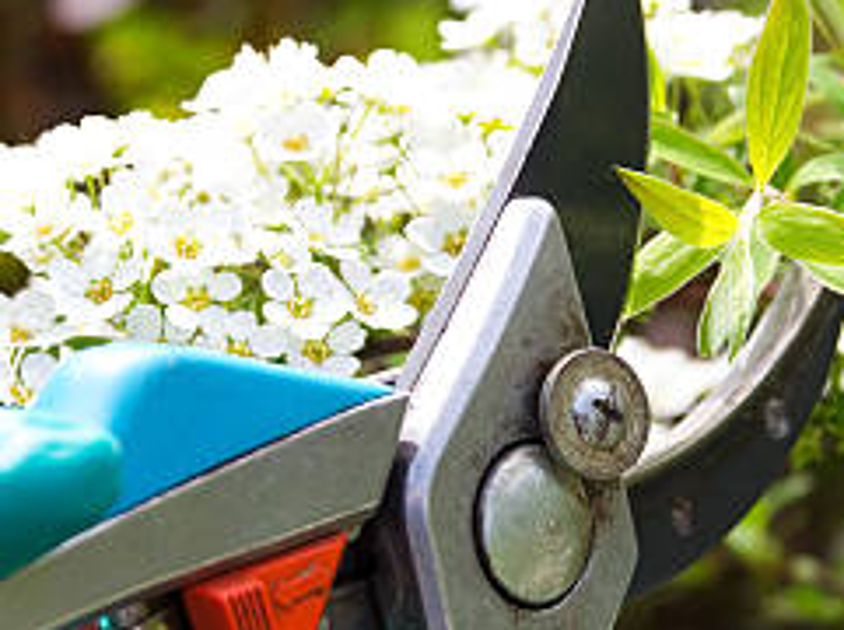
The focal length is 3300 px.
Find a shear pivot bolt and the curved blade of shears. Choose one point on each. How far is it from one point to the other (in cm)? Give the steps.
Shear pivot bolt: pixel (534, 526), depth ≈ 36.8 cm
Curved blade of shears: pixel (576, 148), depth ≈ 38.1 cm
Gap across the image ≈ 4.3 cm
Depth gap = 38.1 − 36.8 = 1.3 cm
Straight-line distance = √(gap across the image² + depth gap²) = √(4.3² + 1.3²) = 4.5 cm
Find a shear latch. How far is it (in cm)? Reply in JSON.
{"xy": [264, 628], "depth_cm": 34.7}
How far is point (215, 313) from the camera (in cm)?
37.9
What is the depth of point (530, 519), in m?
0.368
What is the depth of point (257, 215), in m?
0.388
